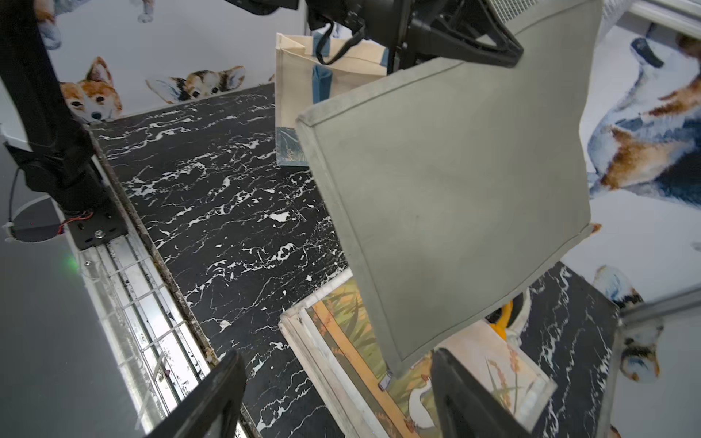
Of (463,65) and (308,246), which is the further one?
(308,246)

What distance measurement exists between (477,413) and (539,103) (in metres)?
0.267

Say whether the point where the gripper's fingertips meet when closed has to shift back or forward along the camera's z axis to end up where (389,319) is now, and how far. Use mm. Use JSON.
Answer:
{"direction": "forward", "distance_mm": 92}

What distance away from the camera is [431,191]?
0.202 m

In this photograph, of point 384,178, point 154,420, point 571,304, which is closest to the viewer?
point 384,178

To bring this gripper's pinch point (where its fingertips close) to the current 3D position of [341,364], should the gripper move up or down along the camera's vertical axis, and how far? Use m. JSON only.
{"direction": "down", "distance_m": 0.152}

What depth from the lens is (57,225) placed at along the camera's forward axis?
42.5 centimetres

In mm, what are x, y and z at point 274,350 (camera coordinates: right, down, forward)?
(-104, 188, 384)

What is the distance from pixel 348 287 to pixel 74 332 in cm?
40.6

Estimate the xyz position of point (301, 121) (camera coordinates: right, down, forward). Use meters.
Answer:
(-0.028, -0.068, 0.178)

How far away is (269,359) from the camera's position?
14.81 inches

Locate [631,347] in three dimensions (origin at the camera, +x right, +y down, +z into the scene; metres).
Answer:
(0.610, 0.244, 0.512)

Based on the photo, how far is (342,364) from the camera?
0.374 meters

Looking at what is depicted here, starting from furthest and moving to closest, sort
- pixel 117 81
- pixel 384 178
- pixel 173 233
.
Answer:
pixel 117 81 > pixel 173 233 > pixel 384 178

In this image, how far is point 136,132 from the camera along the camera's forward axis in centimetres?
59.4

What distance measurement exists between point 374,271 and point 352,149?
89 millimetres

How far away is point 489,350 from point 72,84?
1022 mm

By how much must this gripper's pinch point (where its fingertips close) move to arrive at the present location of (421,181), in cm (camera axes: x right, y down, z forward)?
(6.5, -8.1, 10.4)

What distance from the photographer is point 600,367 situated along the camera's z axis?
464 mm

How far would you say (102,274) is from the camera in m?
0.403

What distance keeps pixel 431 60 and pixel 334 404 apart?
40.3 cm

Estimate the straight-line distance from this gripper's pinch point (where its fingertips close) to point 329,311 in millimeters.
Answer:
322

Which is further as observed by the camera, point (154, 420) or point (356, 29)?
point (154, 420)

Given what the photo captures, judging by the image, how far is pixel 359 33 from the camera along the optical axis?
0.234 metres

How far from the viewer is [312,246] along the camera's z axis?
49.6cm

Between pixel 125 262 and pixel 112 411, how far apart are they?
21.0cm

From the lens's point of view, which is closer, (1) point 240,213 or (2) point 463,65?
(2) point 463,65
